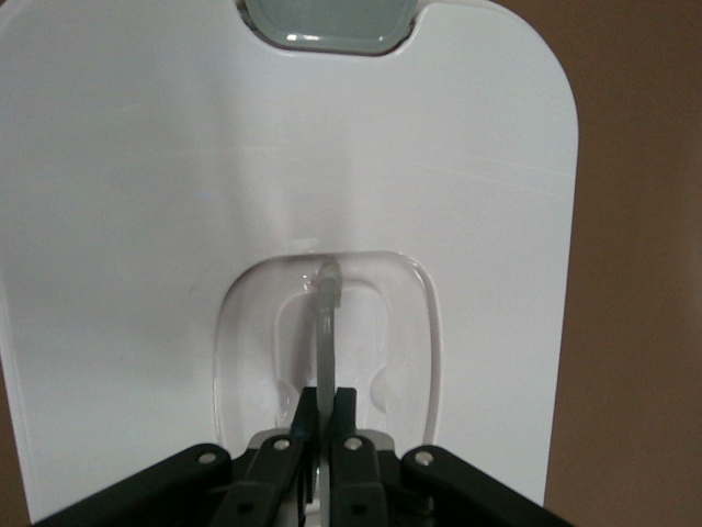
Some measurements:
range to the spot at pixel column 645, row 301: 42.2 centimeters.
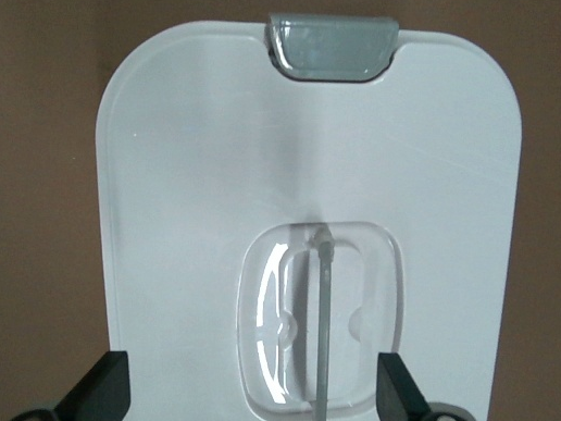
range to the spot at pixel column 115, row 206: 21.5 centimeters.
